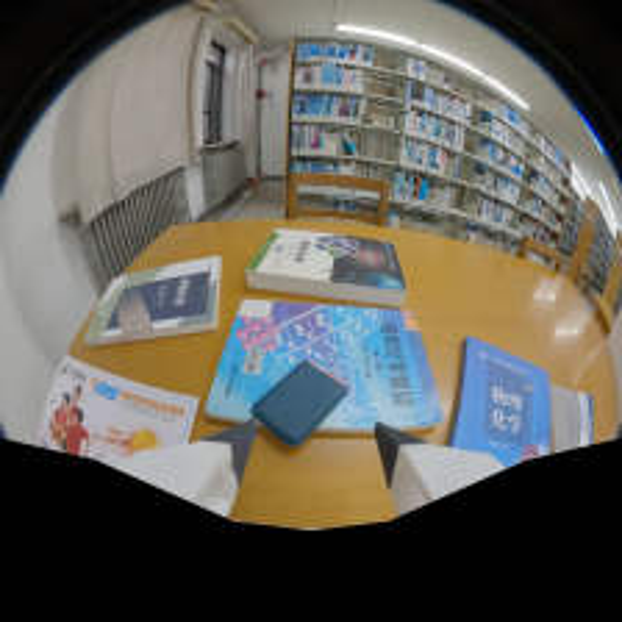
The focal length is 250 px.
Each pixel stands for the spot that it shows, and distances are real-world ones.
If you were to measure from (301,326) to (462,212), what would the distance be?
8.465ft

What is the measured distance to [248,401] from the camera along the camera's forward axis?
238 millimetres

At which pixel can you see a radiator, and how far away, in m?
(131, 223), 1.173 m

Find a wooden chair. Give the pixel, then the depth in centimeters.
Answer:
(337, 195), 228.1 centimeters

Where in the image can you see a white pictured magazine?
(104, 417)

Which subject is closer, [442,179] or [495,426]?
[495,426]

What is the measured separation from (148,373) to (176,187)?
78.58 inches

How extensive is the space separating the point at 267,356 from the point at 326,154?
2036 millimetres

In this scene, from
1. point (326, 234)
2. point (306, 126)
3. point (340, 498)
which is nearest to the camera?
point (340, 498)

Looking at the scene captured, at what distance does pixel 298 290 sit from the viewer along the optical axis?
1.280ft

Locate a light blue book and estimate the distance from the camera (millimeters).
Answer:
(334, 359), 284 millimeters

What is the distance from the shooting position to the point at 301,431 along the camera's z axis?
21.0cm

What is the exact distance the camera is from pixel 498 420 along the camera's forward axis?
21.3 centimetres

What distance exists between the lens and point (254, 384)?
25.4 cm

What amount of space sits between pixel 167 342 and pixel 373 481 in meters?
0.316

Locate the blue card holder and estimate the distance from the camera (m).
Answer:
(298, 404), 0.232 m

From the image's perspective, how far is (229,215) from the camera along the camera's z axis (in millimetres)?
2555

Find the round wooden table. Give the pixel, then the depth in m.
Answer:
(459,298), 0.415 m

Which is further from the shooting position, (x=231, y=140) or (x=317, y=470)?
(x=231, y=140)

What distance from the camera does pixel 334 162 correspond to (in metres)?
1.901

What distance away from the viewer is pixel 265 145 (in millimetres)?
3179

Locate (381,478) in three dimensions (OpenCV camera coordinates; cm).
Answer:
(7.0, 16.6, 19.2)

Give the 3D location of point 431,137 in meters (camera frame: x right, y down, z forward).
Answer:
(1.076, -1.567, 1.516)
